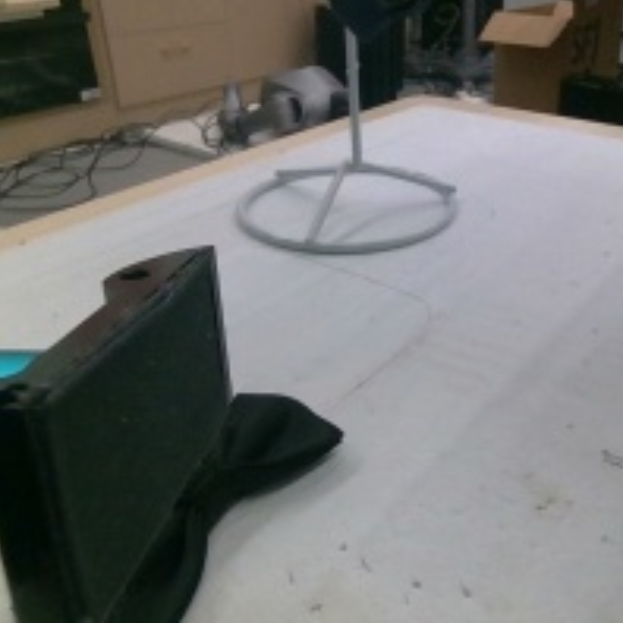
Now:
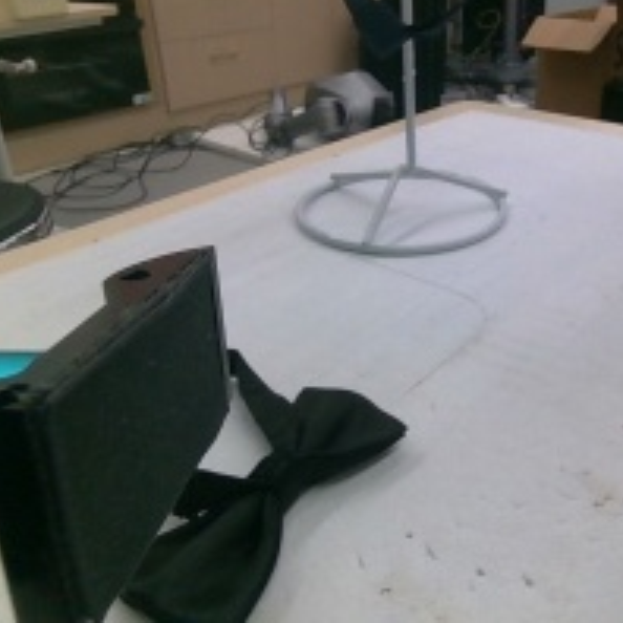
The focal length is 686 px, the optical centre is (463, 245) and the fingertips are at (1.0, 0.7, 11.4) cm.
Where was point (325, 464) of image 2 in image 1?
[255, 475]
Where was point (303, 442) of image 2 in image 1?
[231, 452]
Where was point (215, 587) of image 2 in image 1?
[130, 613]
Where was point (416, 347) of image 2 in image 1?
[357, 348]
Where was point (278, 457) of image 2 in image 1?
[203, 470]
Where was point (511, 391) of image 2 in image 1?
[454, 392]
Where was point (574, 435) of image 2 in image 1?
[517, 437]
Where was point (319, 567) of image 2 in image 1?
[246, 586]
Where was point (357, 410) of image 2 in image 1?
[292, 417]
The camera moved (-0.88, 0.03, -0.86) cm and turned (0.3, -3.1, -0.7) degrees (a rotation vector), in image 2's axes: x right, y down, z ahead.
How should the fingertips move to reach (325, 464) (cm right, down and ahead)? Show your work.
In image 1: (255, 475)
Lens distortion: small
Without the rotation = (255, 475) rotated by (-0.3, 3.1, 0.7) degrees = (292, 473)
Disparity in x = 292 − 325 = -33 px
Pixels from centre = 292 − 463 = -171 px
Depth = (focal length × move right − pixels from centre × move ahead) ÷ disparity = (686 × (-0.88) − (-171) × (-0.86)) ÷ (-33) = (-603.68 − 147.06) ÷ (-33) = -750.74 ÷ (-33) = 22.7 cm
Right of the camera = (x − centre x) × depth ÷ focal length = (325 − 463) × 22.7 ÷ 686 = -4.6 cm
Down from the camera = (y − centre y) × depth ÷ focal length = (464 − 245) × 22.7 ÷ 686 = 7.2 cm
Offset = (right, down, depth) − fingertips = (-4.6, 7.2, 22.7) − (1.0, 0.7, 11.4) = (-5.6, 6.5, 11.3) cm
Is that point where the fingertips would close? no
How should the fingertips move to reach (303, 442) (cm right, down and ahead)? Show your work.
In image 1: (231, 452)
Lens distortion: small
Without the rotation = (231, 452) rotated by (-0.3, 3.1, 0.7) degrees = (269, 450)
Disparity in x = 269 − 303 = -34 px
Pixels from centre = 269 − 463 = -194 px
Depth = (focal length × move right − pixels from centre × move ahead) ÷ disparity = (686 × (-0.88) − (-194) × (-0.86)) ÷ (-34) = (-603.68 − 166.84) ÷ (-34) = -770.52 ÷ (-34) = 22.7 cm
Right of the camera = (x − centre x) × depth ÷ focal length = (303 − 463) × 22.7 ÷ 686 = -5.3 cm
Down from the camera = (y − centre y) × depth ÷ focal length = (442 − 245) × 22.7 ÷ 686 = 6.5 cm
Offset = (right, down, depth) − fingertips = (-5.3, 6.5, 22.7) − (1.0, 0.7, 11.4) = (-6.3, 5.8, 11.3) cm
Is that point where the fingertips would close? no
